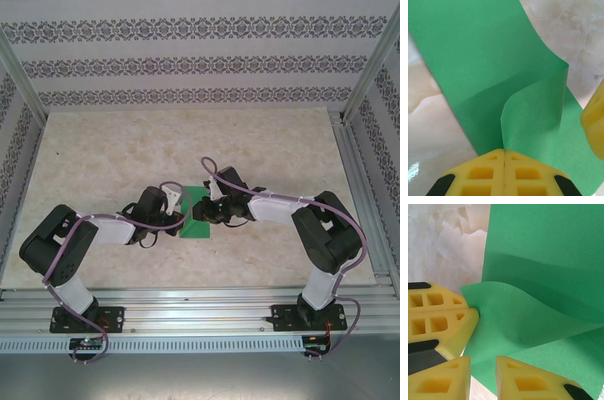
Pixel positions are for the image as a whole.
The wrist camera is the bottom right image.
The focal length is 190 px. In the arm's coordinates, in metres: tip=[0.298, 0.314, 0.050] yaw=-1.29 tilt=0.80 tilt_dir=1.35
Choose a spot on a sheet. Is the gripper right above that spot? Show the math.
Sheet: at (558, 236)
Going straight down, the gripper lands at: (514, 348)
Gap right in the picture ≈ 0.021 m
Gap up in the picture ≈ 0.066 m
Picture right, in the arm's axes = (cos(yaw), sin(yaw)) = (cos(-1.29), sin(-1.29)) = (0.277, -0.961)
Picture up, in the arm's axes = (-sin(yaw), cos(yaw)) = (0.961, 0.277)
Move = gap right * picture right + gap up * picture up = 0.021 * (0.277, -0.961) + 0.066 * (0.961, 0.277) = (0.069, -0.002) m
New position = tip + move = (0.298, 0.314) + (0.069, -0.002) = (0.367, 0.312) m
Distance to move = sqrt(0.069^2 + (-0.002)^2) = 0.069 m
Lined up (within 0.02 m)? 0.069 >= 0.02, so no
